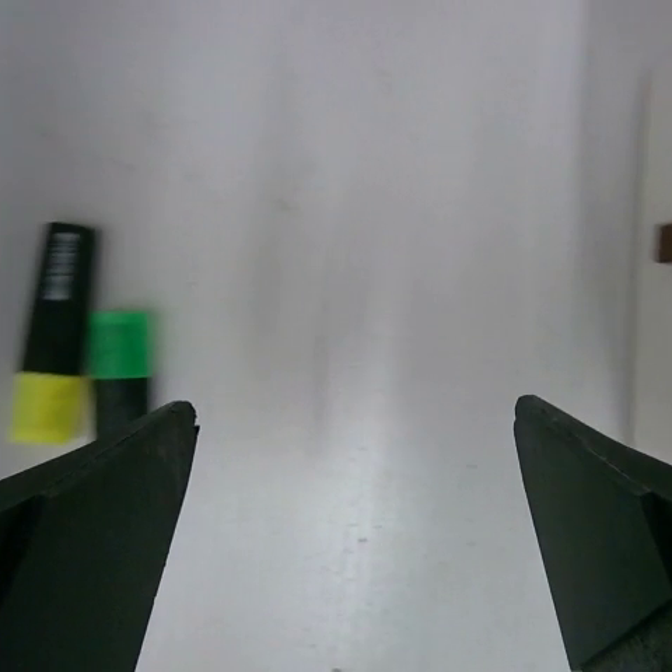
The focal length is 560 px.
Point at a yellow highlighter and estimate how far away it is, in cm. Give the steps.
Position in the image: (49, 385)
Edge pixels: (45, 443), (63, 222)
Size in pixels = √((63 − 45)² + (443 − 222)²) = 222 px
Actual size ≈ 10.4 cm
Distance = focal length × actual size ÷ size in pixels = 560 × 10.4 ÷ 222 = 26.2 cm
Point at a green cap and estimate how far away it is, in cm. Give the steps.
Position in the image: (121, 349)
Edge pixels: (120, 311), (120, 378)
Size in pixels = 378 − 311 = 67 px
Actual size ≈ 3.2 cm
Distance = focal length × actual size ÷ size in pixels = 560 × 3.2 ÷ 67 = 26.7 cm
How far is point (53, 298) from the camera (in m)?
0.257
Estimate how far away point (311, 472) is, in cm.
29.2
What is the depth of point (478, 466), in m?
0.312
